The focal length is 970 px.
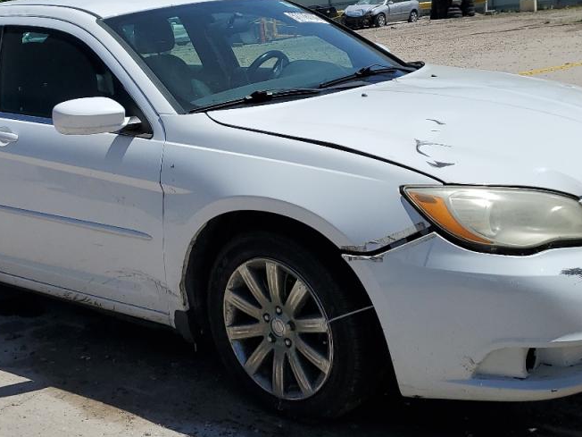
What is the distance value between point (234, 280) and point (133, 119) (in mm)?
839

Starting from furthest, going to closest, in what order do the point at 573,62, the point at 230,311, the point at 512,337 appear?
the point at 573,62
the point at 230,311
the point at 512,337

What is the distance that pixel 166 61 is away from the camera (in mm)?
4244

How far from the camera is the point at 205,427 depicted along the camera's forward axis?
12.4 feet

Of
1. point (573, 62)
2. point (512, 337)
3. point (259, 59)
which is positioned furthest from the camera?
point (573, 62)

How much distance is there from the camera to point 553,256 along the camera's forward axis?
314 centimetres

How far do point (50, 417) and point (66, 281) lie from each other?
0.68 metres

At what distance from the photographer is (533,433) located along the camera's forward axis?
3583mm

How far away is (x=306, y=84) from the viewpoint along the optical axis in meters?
4.33

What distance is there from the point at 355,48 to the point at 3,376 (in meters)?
2.34

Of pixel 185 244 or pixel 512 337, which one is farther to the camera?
pixel 185 244

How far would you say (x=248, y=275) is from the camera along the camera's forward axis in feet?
12.0

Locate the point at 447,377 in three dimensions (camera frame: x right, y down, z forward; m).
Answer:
(0.51, 0.52, 3.30)

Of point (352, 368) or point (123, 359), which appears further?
point (123, 359)

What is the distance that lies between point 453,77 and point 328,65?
1.95 feet

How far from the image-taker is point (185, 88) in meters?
4.12

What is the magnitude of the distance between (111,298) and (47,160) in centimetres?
68

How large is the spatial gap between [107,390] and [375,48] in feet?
7.43

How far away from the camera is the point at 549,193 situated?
324cm

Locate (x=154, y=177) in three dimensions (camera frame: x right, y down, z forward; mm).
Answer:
(-547, -165, 3868)

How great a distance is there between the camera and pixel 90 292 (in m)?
4.29

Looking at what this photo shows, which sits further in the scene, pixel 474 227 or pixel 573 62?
pixel 573 62

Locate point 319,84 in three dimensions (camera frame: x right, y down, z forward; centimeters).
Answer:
(13, -60, 434)
